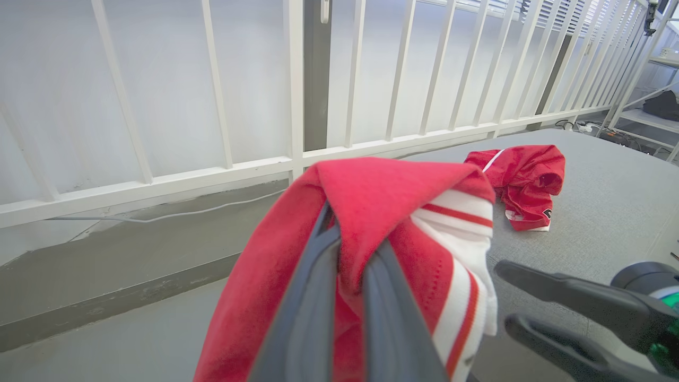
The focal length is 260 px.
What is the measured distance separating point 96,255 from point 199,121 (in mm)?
477

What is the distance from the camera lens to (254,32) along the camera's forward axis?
82.0cm

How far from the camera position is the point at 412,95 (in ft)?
3.665

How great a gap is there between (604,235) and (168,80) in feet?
3.627

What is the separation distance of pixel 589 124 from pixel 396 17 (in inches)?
93.06

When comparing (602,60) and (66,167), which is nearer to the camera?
(66,167)

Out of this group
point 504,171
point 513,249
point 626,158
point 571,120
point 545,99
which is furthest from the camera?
point 571,120

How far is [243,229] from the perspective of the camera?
78.2cm

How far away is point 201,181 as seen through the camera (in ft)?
2.264

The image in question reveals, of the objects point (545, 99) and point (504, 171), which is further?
point (545, 99)

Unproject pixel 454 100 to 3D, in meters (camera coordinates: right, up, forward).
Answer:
(0.547, 0.388, 1.201)

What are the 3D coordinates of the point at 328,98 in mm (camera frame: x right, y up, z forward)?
(-38, 323, 989)

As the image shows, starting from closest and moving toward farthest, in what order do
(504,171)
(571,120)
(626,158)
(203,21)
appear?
(504,171) < (203,21) < (626,158) < (571,120)

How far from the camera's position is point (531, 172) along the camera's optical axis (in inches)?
17.27

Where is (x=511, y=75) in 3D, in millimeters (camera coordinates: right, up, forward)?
(891, 553, 1298)

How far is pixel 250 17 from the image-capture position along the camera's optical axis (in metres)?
0.795

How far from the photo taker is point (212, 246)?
0.717 metres

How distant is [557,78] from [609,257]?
1.774 m

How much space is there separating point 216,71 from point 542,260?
29.30 inches

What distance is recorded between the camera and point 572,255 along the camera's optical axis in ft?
1.286

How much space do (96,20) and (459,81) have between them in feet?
4.070

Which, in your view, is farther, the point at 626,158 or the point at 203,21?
the point at 626,158

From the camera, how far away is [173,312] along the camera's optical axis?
61.7cm
